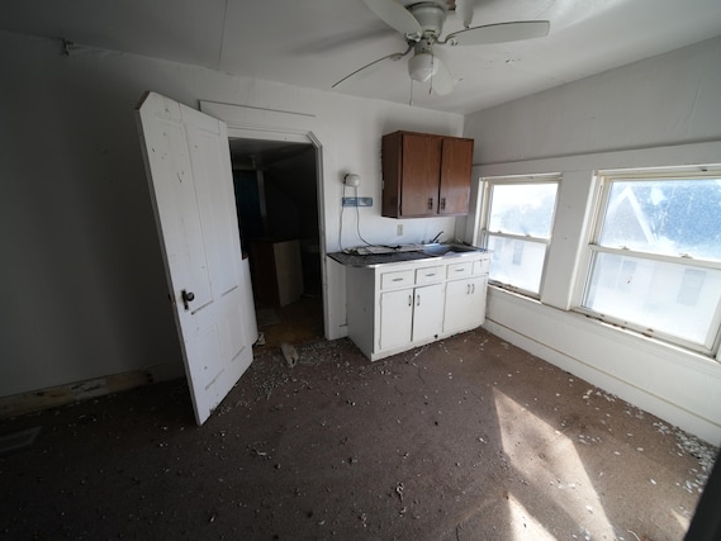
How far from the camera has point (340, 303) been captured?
297 centimetres

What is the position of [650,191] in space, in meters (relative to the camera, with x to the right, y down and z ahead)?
(2.03, -0.55, 1.95)

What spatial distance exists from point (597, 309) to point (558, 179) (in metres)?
1.14

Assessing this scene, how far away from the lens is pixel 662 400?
1.90 meters

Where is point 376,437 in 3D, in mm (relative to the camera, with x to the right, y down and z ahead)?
(113, 1050, 1844)

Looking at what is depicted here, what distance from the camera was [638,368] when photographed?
2.01 meters

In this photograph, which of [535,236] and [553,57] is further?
[535,236]

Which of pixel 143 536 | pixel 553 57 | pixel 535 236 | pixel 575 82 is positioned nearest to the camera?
pixel 143 536

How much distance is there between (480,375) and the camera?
2.40m

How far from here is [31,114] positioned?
1.80 meters

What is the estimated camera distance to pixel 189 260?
1860 mm

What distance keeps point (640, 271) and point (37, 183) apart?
4.03m

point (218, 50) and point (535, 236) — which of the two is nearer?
point (218, 50)

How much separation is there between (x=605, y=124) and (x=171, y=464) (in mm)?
3581

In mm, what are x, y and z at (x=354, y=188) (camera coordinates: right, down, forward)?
(-46, -781, 2780)

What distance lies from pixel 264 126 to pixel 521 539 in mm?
2986

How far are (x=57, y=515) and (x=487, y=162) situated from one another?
390 cm

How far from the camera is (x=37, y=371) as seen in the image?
6.81ft

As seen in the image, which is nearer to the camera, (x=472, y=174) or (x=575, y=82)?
(x=575, y=82)

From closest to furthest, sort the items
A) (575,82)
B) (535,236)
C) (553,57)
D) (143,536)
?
(143,536), (553,57), (575,82), (535,236)

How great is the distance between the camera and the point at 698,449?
1682mm

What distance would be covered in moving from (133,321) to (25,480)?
3.18 ft

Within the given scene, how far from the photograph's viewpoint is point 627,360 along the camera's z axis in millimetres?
2057
